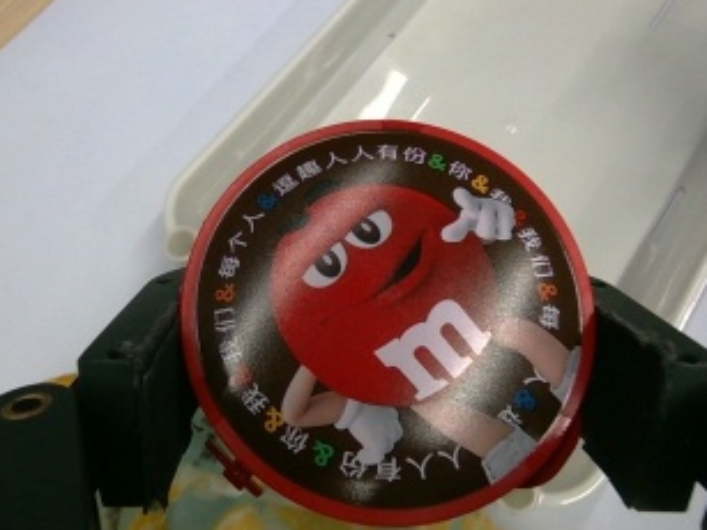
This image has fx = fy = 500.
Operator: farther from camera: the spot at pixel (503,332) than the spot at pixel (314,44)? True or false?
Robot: False
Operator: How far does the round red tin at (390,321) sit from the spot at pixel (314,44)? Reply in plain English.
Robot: Looks like 21.4 centimeters.
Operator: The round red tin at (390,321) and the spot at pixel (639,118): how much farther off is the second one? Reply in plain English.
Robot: Estimated 19.9 centimeters.
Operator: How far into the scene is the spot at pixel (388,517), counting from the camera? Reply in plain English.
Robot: Around 7.0 centimeters.
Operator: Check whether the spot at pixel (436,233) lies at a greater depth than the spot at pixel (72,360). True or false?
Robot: False
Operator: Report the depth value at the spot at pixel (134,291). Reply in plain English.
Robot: The camera is 24.7 centimeters from the spot at pixel (134,291).
